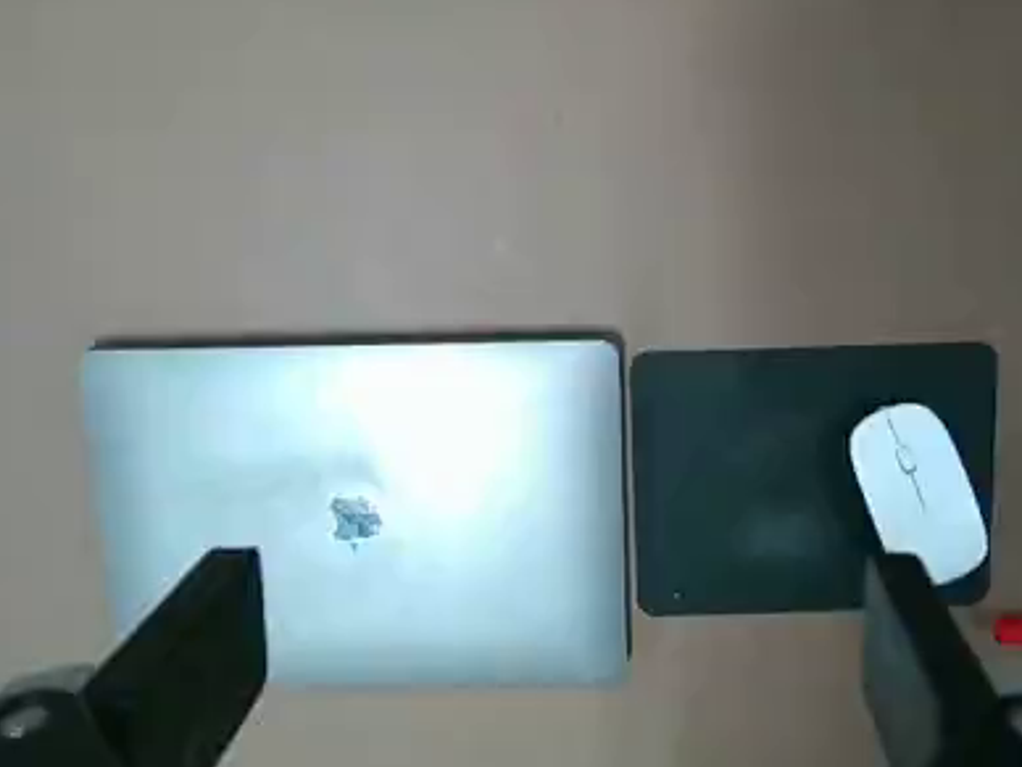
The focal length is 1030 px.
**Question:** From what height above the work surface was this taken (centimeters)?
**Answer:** 56.0

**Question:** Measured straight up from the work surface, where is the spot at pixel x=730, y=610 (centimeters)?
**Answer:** 0.0

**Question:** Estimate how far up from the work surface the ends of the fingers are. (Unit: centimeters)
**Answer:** 41.5

